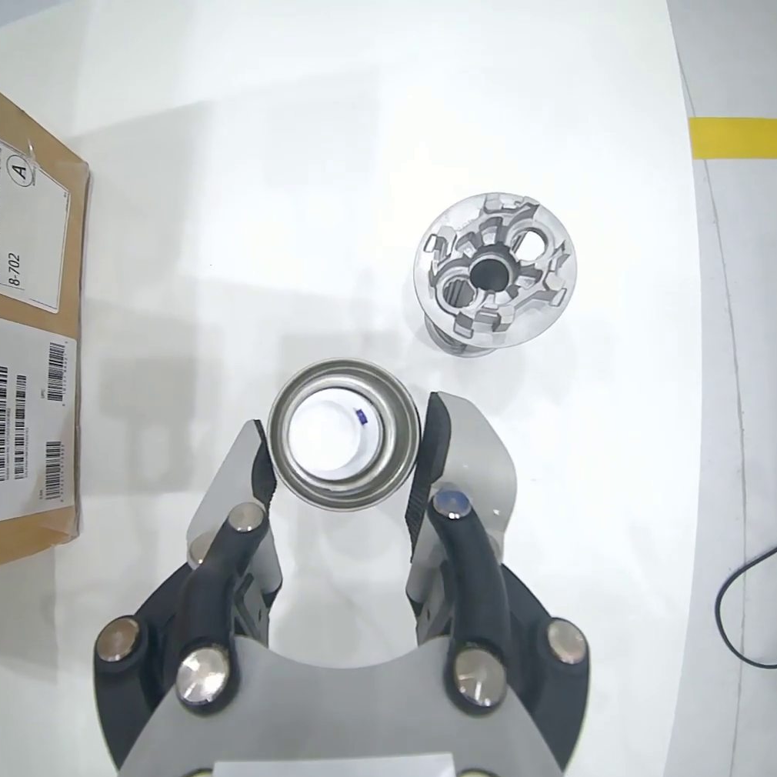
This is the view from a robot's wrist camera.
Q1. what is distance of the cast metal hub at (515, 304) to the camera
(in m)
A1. The cast metal hub at (515, 304) lies at roughly 0.134 m from the camera.

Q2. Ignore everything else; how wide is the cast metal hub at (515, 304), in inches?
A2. Width-wise, the cast metal hub at (515, 304) comes in at 2.3 in.

